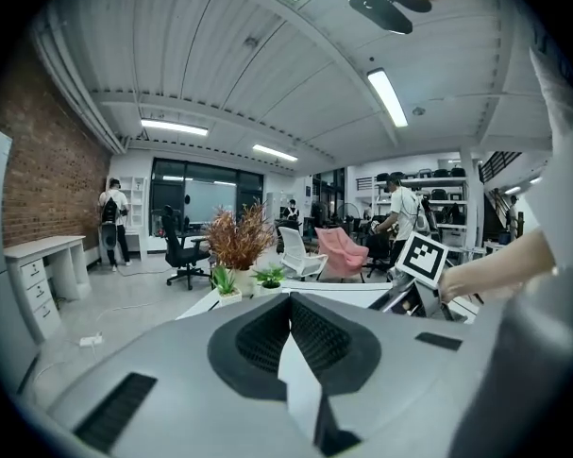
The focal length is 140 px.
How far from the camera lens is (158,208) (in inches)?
114.55

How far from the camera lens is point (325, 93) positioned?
150.6 cm

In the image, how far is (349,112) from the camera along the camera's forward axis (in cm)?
185.1

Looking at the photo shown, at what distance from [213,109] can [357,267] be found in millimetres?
3305

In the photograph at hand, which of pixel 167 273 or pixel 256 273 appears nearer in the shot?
pixel 256 273

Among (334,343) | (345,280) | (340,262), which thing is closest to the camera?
(334,343)

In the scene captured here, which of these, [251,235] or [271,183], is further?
[271,183]

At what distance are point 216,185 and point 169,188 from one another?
1306 millimetres

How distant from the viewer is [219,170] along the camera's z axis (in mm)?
3765

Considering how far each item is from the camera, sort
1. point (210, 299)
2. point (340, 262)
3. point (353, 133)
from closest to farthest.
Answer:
point (210, 299) < point (340, 262) < point (353, 133)

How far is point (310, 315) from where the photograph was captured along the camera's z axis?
0.276 feet

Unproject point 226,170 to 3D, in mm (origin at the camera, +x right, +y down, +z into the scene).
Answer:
(-1818, -1750, 3878)

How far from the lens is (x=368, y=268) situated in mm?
2566

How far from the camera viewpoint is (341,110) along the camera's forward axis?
1.816 m

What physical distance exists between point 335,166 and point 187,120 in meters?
3.836

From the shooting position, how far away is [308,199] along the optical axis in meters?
4.919

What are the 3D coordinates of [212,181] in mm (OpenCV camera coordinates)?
(-2128, -1352, 3706)

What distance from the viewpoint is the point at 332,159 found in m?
3.743

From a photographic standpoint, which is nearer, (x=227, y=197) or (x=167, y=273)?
(x=167, y=273)

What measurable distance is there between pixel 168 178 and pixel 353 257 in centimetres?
455.4

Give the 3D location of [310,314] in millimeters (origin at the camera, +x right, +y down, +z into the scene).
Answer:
(15, 56, 84)

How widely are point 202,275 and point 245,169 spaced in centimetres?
327.7

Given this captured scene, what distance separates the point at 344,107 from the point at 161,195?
4.470 metres
